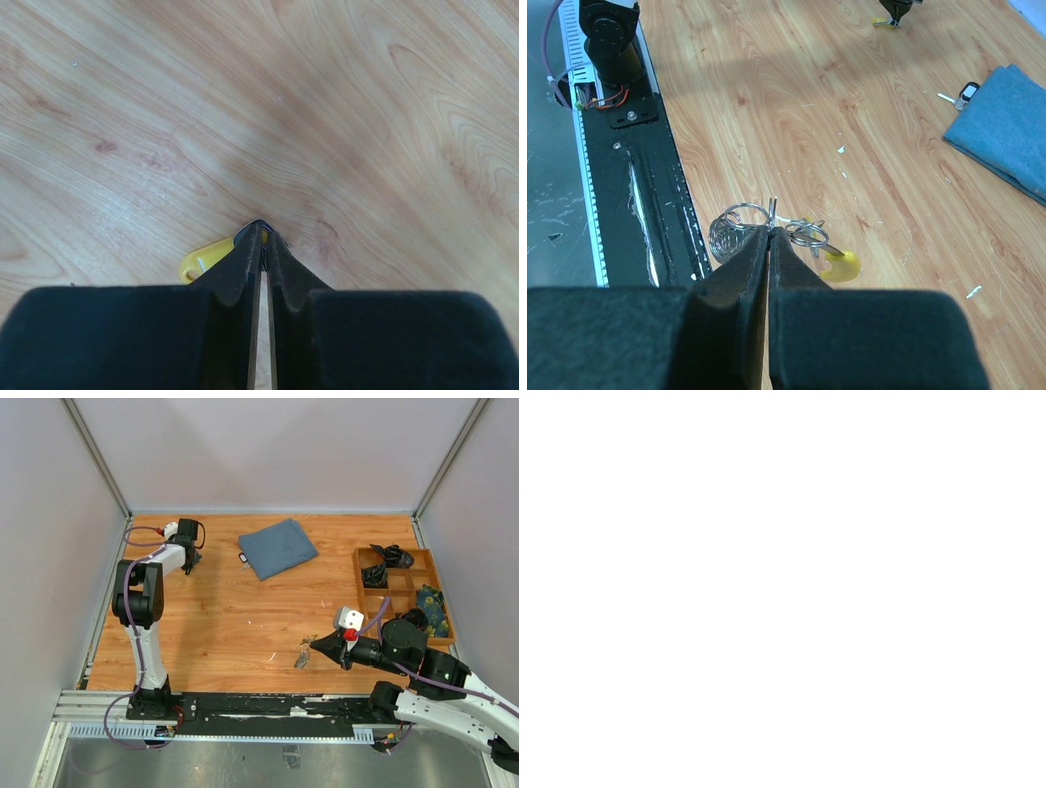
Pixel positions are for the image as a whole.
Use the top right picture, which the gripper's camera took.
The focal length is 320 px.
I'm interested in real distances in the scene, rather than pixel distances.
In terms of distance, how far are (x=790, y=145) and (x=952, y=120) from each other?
268 mm

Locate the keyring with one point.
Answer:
(739, 221)

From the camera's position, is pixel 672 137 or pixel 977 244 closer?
pixel 977 244

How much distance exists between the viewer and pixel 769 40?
560mm

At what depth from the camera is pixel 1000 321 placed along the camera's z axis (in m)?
0.38

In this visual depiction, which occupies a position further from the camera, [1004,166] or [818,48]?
[818,48]

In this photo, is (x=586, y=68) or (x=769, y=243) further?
(x=586, y=68)

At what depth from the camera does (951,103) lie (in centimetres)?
51.9

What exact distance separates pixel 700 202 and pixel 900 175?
286 millimetres

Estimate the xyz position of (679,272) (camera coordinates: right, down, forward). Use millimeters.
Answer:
(-127, 96, 384)

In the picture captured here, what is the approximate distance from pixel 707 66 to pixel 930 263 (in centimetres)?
45.2

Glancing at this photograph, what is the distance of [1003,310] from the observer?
1.257 feet

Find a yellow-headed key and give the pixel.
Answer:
[840, 265]

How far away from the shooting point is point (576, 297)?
3.3 cm

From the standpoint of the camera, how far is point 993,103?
0.50 m

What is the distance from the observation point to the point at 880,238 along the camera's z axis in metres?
0.41

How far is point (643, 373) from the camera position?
1.11 inches

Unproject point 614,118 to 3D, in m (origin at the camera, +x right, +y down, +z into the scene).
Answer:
(-0.251, -0.109, 0.463)

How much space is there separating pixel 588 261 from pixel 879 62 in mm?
541
